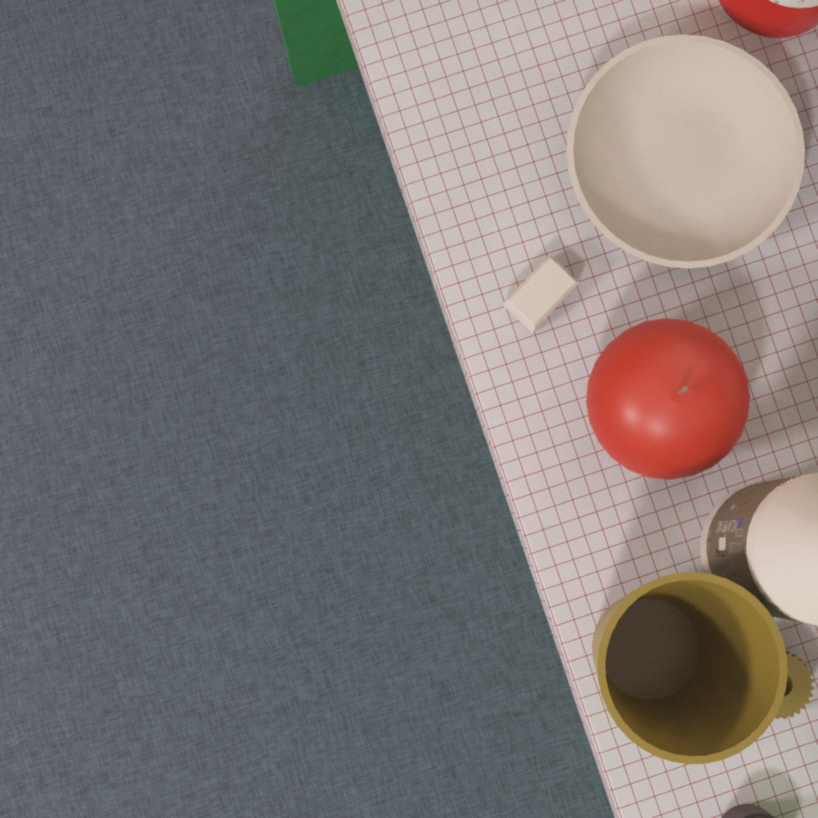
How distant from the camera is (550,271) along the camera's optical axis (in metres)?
0.673

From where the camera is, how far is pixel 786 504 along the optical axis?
1.845 ft

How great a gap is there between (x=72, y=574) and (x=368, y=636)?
0.311 metres

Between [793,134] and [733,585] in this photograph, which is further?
[793,134]

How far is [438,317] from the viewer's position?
5.160ft

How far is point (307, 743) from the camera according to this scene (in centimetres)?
153.3

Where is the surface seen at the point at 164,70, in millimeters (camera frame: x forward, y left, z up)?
(1597, 259, 359)

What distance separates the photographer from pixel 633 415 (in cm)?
62.4

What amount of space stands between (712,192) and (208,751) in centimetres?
101.5

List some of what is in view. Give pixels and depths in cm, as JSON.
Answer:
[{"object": "bowl", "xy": [685, 151], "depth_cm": 69.0}, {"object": "cup", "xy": [690, 667], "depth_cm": 66.9}]

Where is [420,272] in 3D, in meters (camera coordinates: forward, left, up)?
(1.577, -0.012, 0.143)

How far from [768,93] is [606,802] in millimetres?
1010

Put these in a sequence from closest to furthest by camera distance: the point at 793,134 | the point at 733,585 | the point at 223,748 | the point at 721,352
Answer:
the point at 733,585 → the point at 721,352 → the point at 793,134 → the point at 223,748

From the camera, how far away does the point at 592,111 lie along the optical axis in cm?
67.9

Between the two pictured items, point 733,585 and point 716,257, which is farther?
point 716,257

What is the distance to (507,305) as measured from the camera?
677mm

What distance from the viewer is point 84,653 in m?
1.542

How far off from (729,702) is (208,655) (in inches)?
39.38
